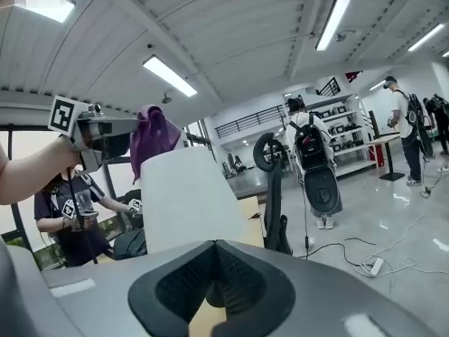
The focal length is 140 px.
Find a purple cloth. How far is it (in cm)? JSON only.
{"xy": [155, 135], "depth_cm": 23.9}
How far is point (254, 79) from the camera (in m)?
2.93
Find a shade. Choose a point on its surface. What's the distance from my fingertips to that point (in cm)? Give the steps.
Where the fingertips would meet: at (206, 238), depth ≈ 10.7 cm
Shade: at (190, 203), depth ≈ 19.1 cm
Ahead = object depth − fingertip depth = 19.1 − 10.7 = 8.4 cm
Right of the fingertips ≈ -2.8 cm
Down from the fingertips ≈ -1.0 cm
Total distance = √(ahead² + right² + down²) = √(8.4² + (-2.8)² + (-1.0)²) = 8.9 cm
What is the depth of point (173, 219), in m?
0.19
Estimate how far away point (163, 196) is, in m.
0.19
